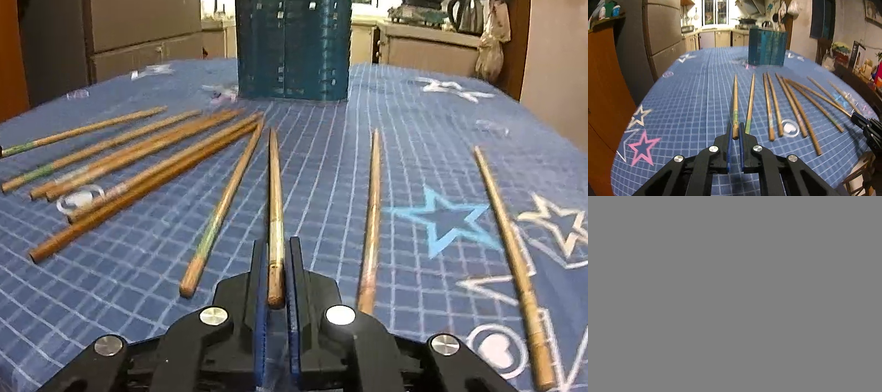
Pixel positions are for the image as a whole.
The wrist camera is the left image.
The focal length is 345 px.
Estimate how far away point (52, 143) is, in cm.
31.0
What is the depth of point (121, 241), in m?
0.171
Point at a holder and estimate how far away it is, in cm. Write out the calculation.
Location: (294, 46)
Edge pixels: (235, 44), (349, 48)
Span in pixels = √((349 - 235)² + (48 - 44)²) = 114 px
Physical span ≈ 14.4 cm
Depth = focal length · physical span / span in pixels = 345 · 14.4 / 114 = 43.6 cm
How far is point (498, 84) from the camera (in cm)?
121.7
